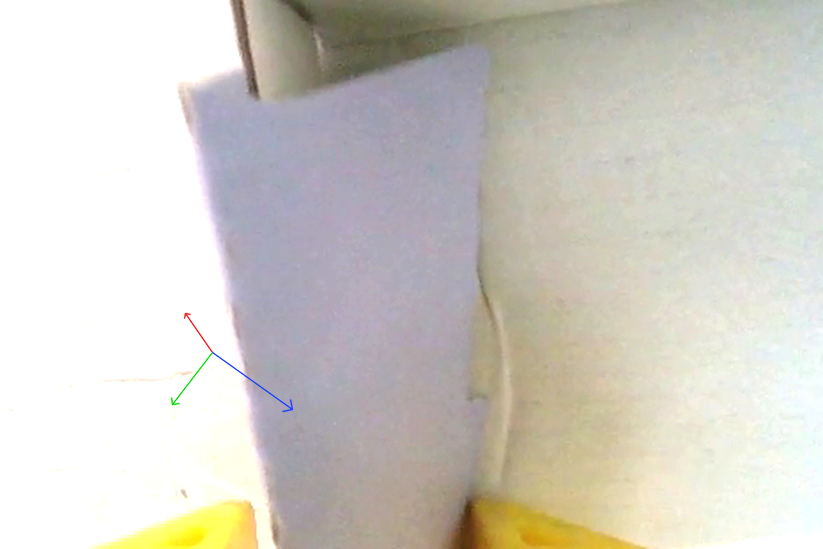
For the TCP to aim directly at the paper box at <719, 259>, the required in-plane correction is 6 centimetres right and 3 centimetres up.
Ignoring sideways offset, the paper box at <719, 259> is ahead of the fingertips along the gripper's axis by 3 centimetres.
